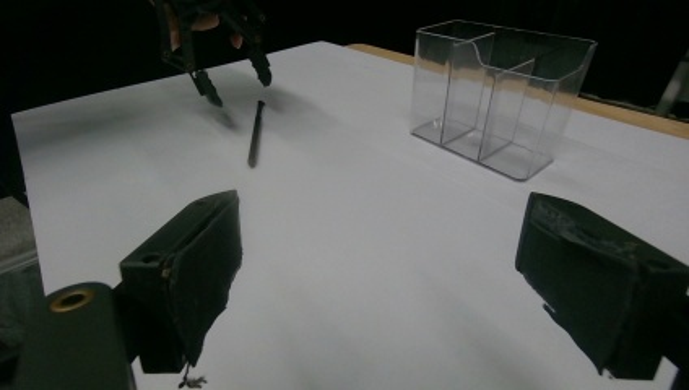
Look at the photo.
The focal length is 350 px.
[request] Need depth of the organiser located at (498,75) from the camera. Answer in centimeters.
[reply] Its depth is about 26.5cm.
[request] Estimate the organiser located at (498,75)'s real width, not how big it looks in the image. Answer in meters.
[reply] Just about 0.132m.
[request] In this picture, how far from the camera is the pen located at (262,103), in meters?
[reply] 0.439m.
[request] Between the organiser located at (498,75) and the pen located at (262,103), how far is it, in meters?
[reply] Somewhere around 0.280m.
